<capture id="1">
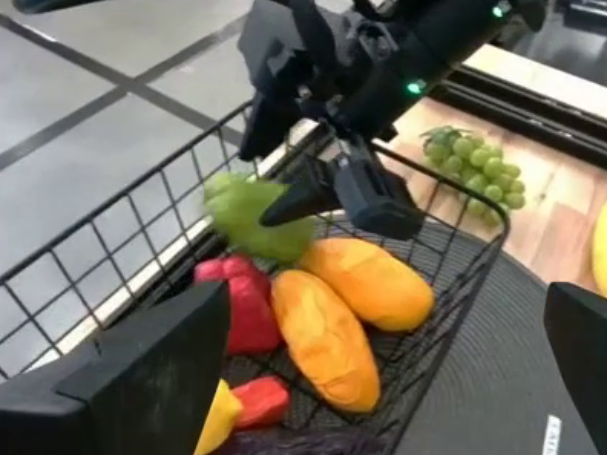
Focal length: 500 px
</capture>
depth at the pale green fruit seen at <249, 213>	37.0 cm
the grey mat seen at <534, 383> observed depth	37.3 cm
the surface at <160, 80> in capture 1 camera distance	210.8 cm
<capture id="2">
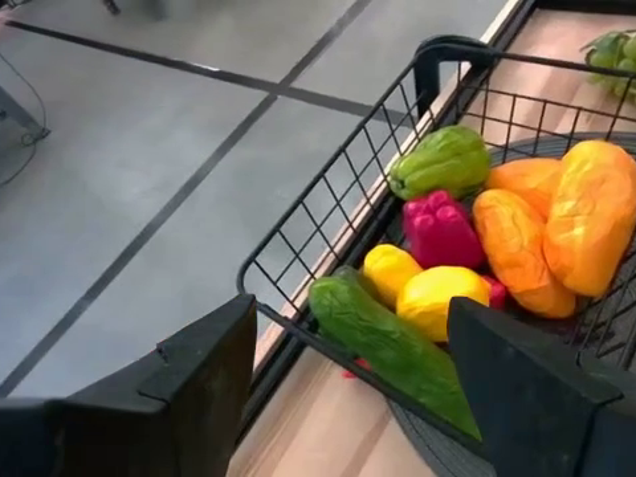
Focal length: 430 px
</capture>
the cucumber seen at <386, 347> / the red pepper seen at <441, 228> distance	11.3 cm
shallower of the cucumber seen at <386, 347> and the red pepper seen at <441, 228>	the cucumber
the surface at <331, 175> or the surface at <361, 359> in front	the surface at <361, 359>
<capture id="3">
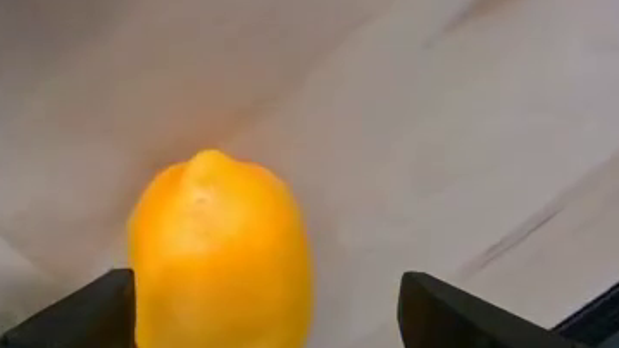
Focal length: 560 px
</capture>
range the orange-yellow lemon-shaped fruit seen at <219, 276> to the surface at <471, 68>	9.4 cm
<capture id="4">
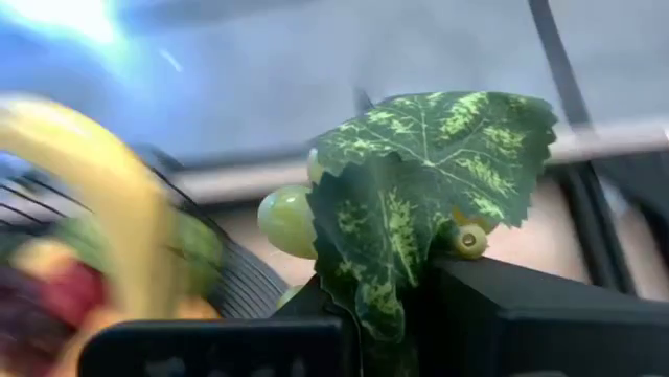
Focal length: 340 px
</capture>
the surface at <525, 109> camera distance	8.8 cm
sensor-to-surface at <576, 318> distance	3.4 cm
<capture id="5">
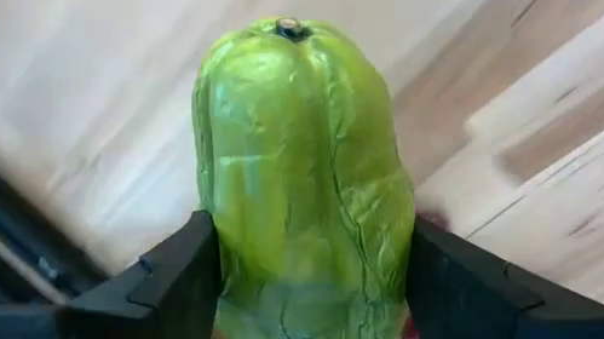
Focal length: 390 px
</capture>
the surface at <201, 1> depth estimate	18.2 cm
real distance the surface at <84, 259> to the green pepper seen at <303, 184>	21.3 cm
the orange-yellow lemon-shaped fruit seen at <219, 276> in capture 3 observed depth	11.7 cm
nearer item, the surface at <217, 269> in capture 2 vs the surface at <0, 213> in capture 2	the surface at <217, 269> in capture 2
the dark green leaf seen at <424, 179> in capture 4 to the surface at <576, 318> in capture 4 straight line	4.6 cm
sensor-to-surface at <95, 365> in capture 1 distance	7.1 cm
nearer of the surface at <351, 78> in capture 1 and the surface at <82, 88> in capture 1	the surface at <351, 78> in capture 1
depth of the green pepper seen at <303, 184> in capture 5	8.4 cm
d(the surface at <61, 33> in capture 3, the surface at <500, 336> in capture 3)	11.3 cm
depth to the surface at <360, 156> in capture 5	8.6 cm
